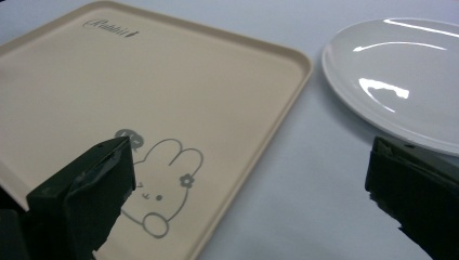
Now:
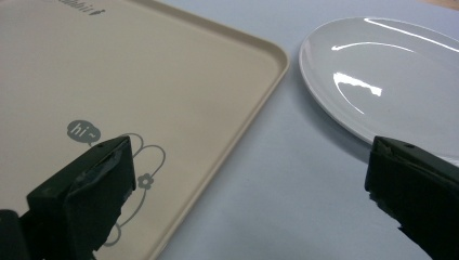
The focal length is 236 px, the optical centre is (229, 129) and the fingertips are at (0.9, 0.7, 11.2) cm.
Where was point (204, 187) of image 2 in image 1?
[241, 185]
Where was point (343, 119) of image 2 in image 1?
[372, 117]
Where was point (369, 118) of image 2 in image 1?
[399, 115]
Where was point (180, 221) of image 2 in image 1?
[221, 215]
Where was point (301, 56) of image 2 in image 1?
[324, 59]
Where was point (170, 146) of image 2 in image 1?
[206, 149]
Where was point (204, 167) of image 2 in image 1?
[239, 166]
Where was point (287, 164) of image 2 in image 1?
[317, 161]
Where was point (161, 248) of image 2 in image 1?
[203, 245]
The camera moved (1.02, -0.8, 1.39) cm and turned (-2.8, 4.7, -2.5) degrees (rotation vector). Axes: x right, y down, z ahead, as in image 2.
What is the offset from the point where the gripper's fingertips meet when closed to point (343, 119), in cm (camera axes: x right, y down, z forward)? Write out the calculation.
In image 1: (372, 117)
Lens distortion: small
Corrected for the turn = (372, 117) rotated by (2.8, -4.7, 2.5) degrees = (348, 112)
Parallax in y = 112 - 119 = -7 px, too small to triangulate
Depth ~ 19.9 cm
Right of the camera = (x - centre x) * depth / focal length = (343 - 229) * 19.9 / 236 = 9.6 cm
Down from the camera = (y - centre y) * depth / focal length = (119 - 129) * 19.9 / 236 = -0.8 cm
Offset = (right, down, depth) - fingertips = (9.6, -0.8, 19.9) - (0.9, 0.7, 11.2) = (8.7, -1.5, 8.7) cm
Between the fingers? no
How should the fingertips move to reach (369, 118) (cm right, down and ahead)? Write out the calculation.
In image 1: (399, 115)
Lens distortion: small
Corrected for the turn = (399, 115) rotated by (2.8, -4.7, 2.5) degrees = (372, 111)
Parallax in y = 111 - 118 = -7 px, too small to triangulate
Depth ~ 20.8 cm
Right of the camera = (x - centre x) * depth / focal length = (369 - 229) * 20.8 / 236 = 12.3 cm
Down from the camera = (y - centre y) * depth / focal length = (118 - 129) * 20.8 / 236 = -1.0 cm
Offset = (right, down, depth) - fingertips = (12.3, -1.0, 20.8) - (0.9, 0.7, 11.2) = (11.4, -1.7, 9.6) cm
Between the fingers? no
